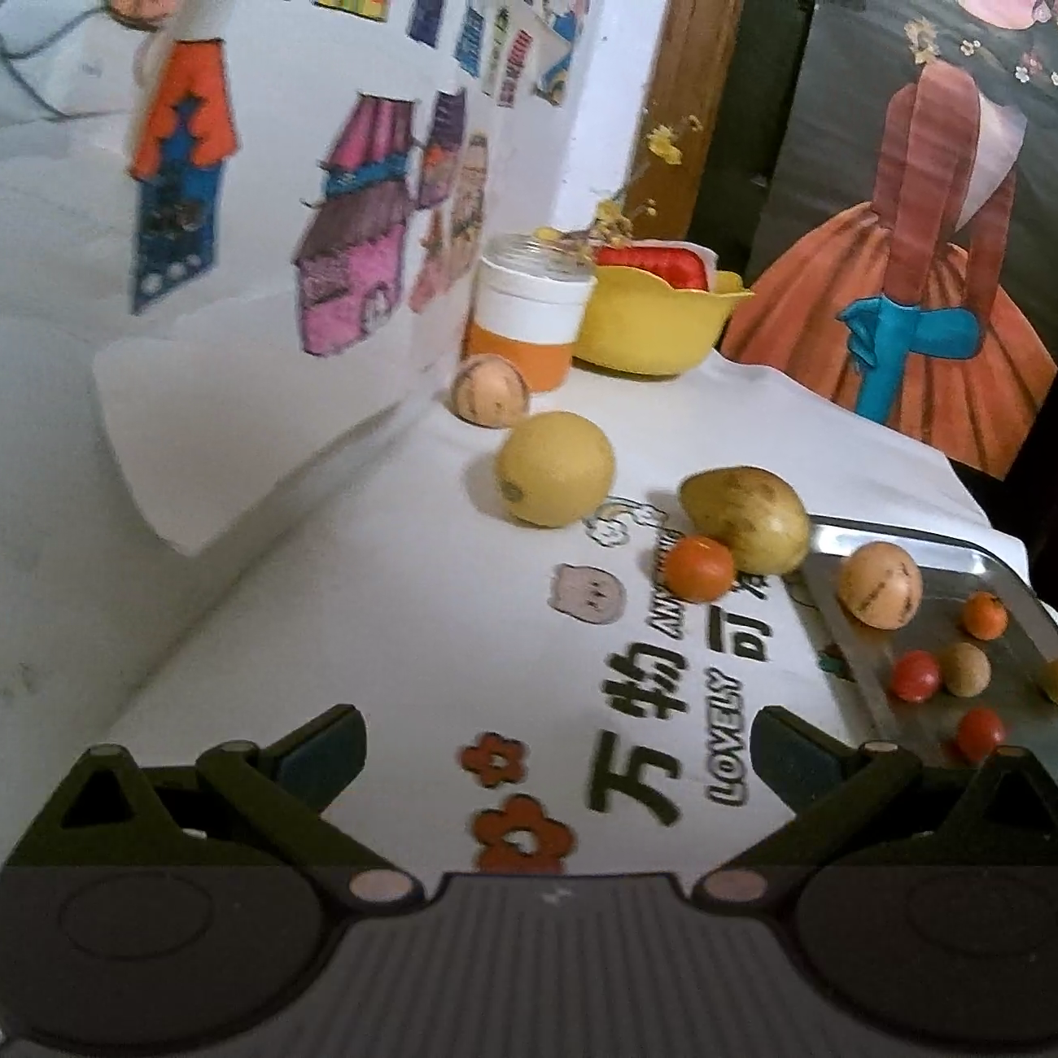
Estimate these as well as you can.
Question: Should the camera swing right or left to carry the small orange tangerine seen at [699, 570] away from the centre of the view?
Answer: left

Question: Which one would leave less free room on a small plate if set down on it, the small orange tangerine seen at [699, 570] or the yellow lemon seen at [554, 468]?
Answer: the yellow lemon

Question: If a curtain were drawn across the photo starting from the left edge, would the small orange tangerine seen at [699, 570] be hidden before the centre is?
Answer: no

